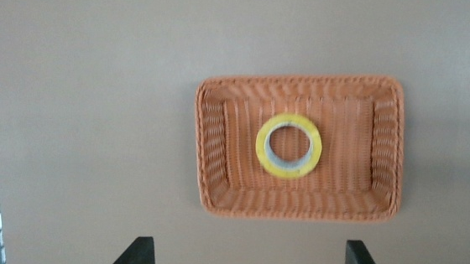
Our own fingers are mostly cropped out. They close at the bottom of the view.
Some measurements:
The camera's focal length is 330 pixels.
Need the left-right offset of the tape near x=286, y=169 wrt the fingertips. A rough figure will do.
Maybe 4cm to the right.
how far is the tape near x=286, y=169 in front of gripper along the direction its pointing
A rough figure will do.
Roughly 41cm ahead of the tips.
